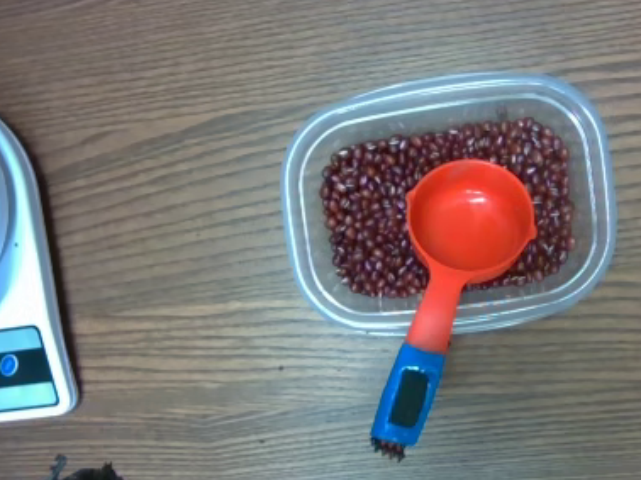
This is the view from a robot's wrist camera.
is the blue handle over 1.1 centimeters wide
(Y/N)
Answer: Y
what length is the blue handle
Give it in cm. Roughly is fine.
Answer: 4 centimeters
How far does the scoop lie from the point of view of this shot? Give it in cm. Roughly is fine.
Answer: 29 centimeters
